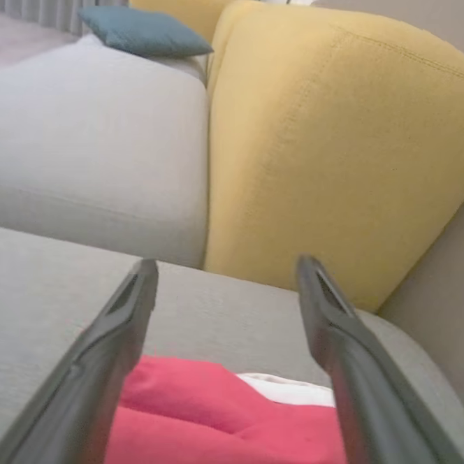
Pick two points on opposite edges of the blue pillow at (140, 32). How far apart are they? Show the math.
Real size ≈ 55.1 cm
Edge pixels: (85, 22), (210, 45)
Size in the image = √((210 − 85)² + (45 − 22)²) = 127 px
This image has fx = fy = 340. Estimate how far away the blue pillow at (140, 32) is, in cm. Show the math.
Distance = focal length × real size / size in the image = 340 × 55.1 / 127 = 147.5 cm
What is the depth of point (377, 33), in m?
0.385
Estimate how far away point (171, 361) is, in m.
0.207
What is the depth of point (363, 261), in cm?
50.6
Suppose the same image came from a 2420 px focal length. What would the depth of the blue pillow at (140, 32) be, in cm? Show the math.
Distance = focal length × real size / size in the image = 2420 × 55.1 / 127 = 1049.9 cm
